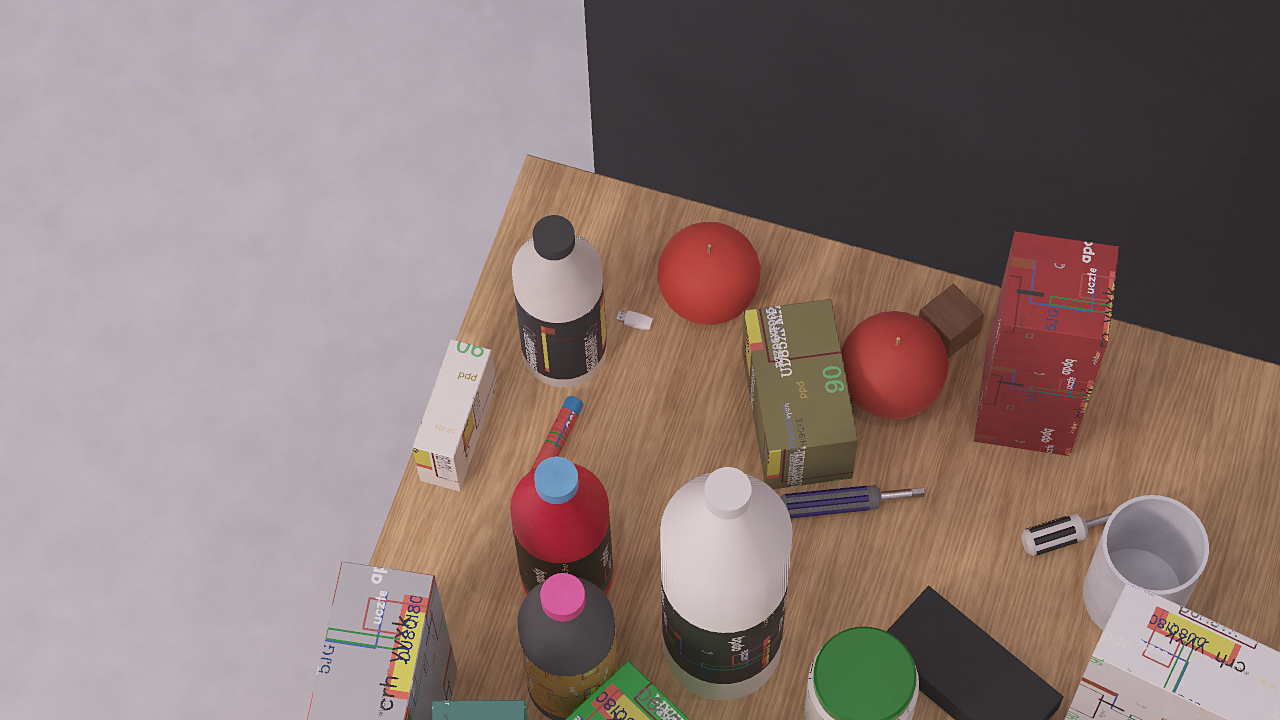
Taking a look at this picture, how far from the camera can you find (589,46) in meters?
2.400

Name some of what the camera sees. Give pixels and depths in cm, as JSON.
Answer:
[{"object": "bottle", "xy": [566, 643], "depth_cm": 190.0}, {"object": "screwdriver", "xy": [843, 500], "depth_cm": 208.3}]

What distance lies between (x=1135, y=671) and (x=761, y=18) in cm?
69.9

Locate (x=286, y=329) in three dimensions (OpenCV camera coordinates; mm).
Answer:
(-367, -32, 2882)

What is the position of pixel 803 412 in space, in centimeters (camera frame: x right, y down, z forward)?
(12.1, 3.9, 205.1)

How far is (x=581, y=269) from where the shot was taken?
2.009m

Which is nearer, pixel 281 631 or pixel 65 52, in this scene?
pixel 281 631

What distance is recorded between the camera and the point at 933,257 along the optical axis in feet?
8.357

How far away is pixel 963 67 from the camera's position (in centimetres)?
223.7

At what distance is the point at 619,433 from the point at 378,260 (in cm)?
84.1

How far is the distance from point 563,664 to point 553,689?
2.24 inches

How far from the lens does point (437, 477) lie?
209.7 centimetres

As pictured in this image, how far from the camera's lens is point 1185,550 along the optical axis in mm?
2028

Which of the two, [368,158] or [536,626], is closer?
[536,626]

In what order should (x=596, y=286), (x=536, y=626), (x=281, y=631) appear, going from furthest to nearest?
(x=281, y=631)
(x=596, y=286)
(x=536, y=626)

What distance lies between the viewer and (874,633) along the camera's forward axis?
6.403 feet

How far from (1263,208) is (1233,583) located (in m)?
0.367

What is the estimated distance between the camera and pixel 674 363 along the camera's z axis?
2153mm
